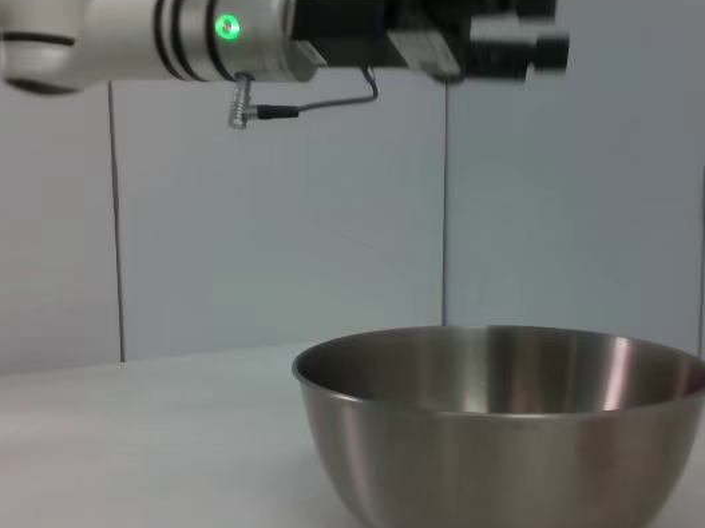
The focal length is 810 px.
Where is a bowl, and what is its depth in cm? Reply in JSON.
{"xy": [507, 449], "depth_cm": 34.6}
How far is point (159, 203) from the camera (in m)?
0.841
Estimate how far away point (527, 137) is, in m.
0.882
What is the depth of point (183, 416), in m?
0.660
